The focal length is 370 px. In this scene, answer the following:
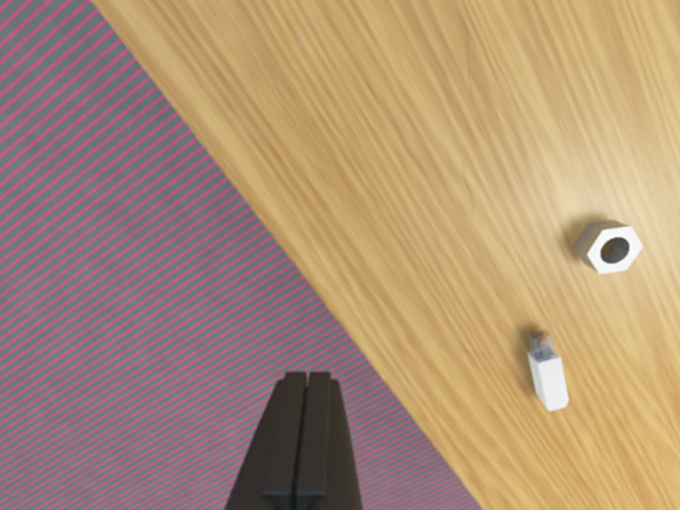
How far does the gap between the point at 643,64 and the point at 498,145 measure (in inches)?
3.08

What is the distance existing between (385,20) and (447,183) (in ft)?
0.287

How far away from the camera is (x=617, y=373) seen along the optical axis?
0.254 metres

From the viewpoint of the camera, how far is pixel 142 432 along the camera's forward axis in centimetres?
135.9

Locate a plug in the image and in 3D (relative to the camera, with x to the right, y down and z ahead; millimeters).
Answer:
(547, 371), at (129, 72, 236)

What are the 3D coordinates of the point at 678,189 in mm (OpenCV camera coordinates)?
(189, -37, 207)

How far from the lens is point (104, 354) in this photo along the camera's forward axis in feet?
4.047

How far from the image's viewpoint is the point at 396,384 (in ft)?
0.836

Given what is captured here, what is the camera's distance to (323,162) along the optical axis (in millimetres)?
198

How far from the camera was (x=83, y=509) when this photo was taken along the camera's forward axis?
1502mm

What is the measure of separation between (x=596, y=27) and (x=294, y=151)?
16.0 centimetres

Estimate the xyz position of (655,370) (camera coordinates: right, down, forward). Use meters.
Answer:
(0.210, 0.076, 0.253)

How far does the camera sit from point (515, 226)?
214mm

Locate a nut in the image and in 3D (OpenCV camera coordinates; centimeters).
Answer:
(616, 250), at (15.9, -0.3, 21.4)

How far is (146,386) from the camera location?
4.215 feet
